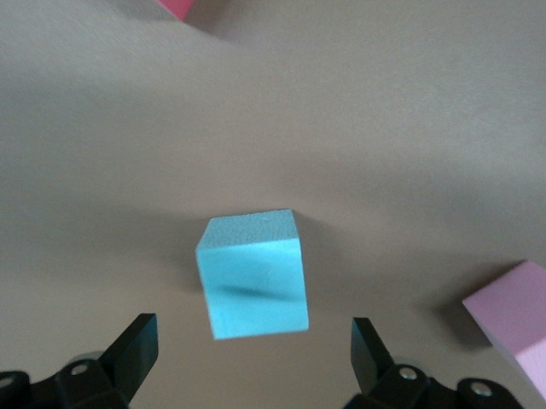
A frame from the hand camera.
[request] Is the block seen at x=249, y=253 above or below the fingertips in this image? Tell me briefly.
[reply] In the image, the block seen at x=249, y=253 is above the fingertips.
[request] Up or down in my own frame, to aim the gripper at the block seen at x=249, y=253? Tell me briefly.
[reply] You'd move up.
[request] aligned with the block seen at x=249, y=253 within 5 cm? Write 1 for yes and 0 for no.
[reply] 1
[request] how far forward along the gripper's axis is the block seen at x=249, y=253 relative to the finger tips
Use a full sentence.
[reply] The forward distance from the fingertips along the approach axis to the block seen at x=249, y=253 is 23 mm.
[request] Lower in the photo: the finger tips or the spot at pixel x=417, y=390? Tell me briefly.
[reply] The spot at pixel x=417, y=390 is lower in the photo.
